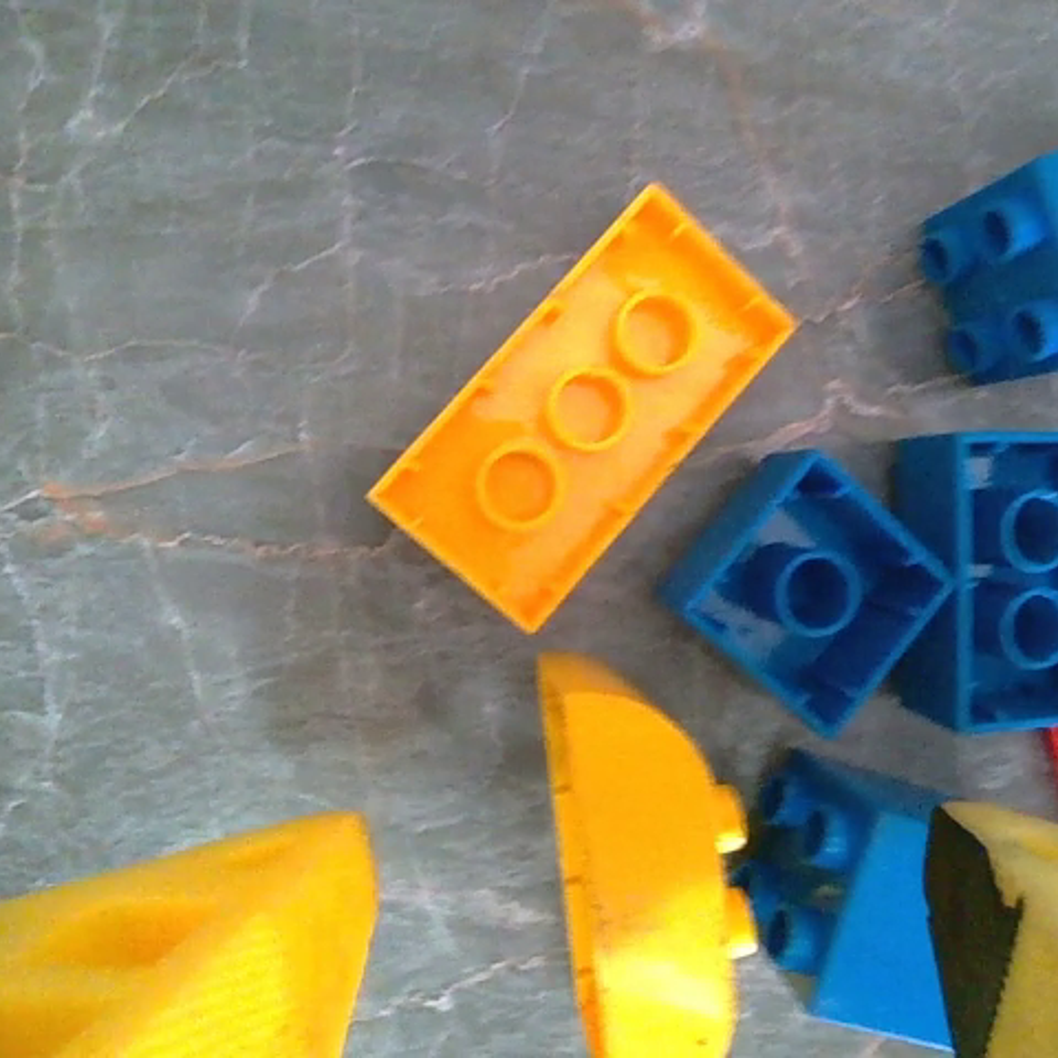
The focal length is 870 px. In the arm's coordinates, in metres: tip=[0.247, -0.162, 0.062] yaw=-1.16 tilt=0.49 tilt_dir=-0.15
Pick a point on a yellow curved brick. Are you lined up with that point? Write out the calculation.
Yellow curved brick: pixel (633, 862)
Going straight down, the gripper lands at: (600, 786)
Error right in the picture ~ 0.005 m
Error up in the picture ~ -0.011 m
Picture right, in the arm's axes = (cos(yaw), sin(yaw)) = (cos(-1.16), sin(-1.16)) = (0.399, -0.917)
Picture up, in the arm's axes = (-sin(yaw), cos(yaw)) = (0.917, 0.399)
Move = error right * picture right + error up * picture up = 0.005 * (0.399, -0.917) + (-0.011) * (0.917, 0.399) = (-0.008, -0.009) m
Goal = tip + move = (0.247, -0.162) + (-0.008, -0.009) = (0.239, -0.171) m
Distance to move = sqrt((-0.008)**2 + (-0.009)**2) = 0.012 m
Lined up (within 0.02 m)? 0.012 < 0.02, so yes
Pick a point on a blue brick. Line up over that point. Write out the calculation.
Blue brick: pixel (854, 918)
Going straight down, the gripper lands at: (600, 786)
Error right in the picture ~ 0.038 m
Error up in the picture ~ -0.024 m
Picture right, in the arm's axes = (cos(yaw), sin(yaw)) = (cos(-1.16), sin(-1.16)) = (0.399, -0.917)
Picture up, in the arm's axes = (-sin(yaw), cos(yaw)) = (0.917, 0.399)
Move = error right * picture right + error up * picture up = 0.038 * (0.399, -0.917) + (-0.024) * (0.917, 0.399) = (-0.007, -0.044) m
Goal = tip + move = (0.247, -0.162) + (-0.007, -0.044) = (0.240, -0.206) m
Distance to move = sqrt((-0.007)**2 + (-0.044)**2) = 0.045 m
Lined up to begin with (within 0.02 m)? 0.045 >= 0.02, so no
